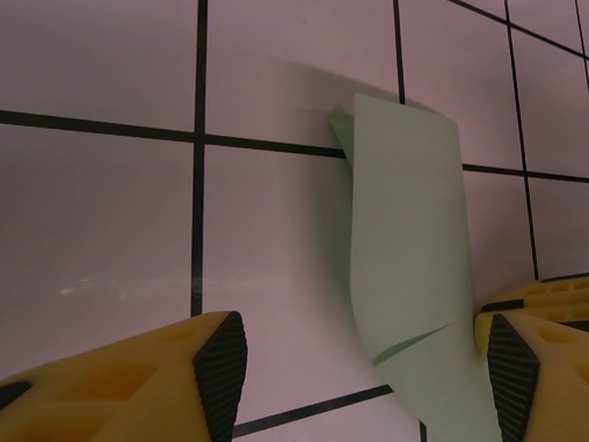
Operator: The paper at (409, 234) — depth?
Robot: 0.21 meters or so.
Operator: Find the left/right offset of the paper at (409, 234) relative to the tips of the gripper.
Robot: From here, 0.02 meters to the right.
